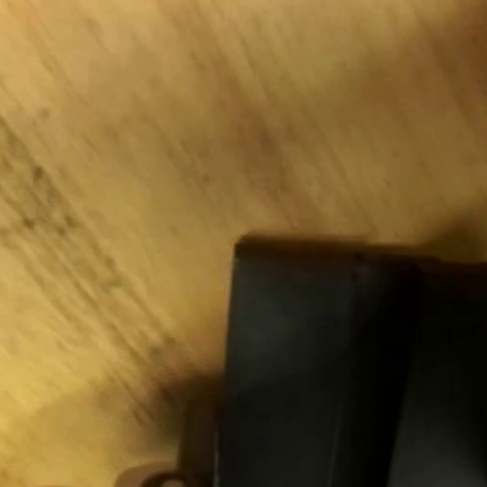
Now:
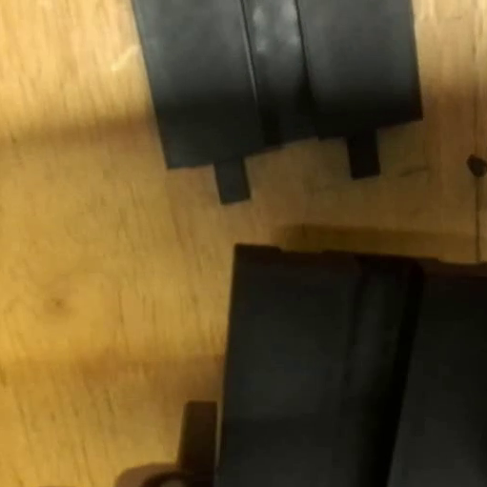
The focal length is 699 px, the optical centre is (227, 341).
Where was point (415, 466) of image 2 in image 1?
moved
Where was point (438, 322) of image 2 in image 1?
moved
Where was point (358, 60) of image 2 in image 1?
out of view
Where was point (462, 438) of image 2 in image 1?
moved
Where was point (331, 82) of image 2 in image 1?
out of view
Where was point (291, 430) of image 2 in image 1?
moved
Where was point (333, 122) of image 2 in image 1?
out of view
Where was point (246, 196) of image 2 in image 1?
out of view
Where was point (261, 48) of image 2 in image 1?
out of view
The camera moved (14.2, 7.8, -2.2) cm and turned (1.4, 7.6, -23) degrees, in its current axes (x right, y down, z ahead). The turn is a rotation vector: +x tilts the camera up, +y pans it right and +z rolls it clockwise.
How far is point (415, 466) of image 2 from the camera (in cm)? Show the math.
In image 1: it moved, so can't triangulate
Depth ≈ 14.3 cm
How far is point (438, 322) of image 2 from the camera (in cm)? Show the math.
In image 1: it moved, so can't triangulate
Depth ≈ 13.3 cm
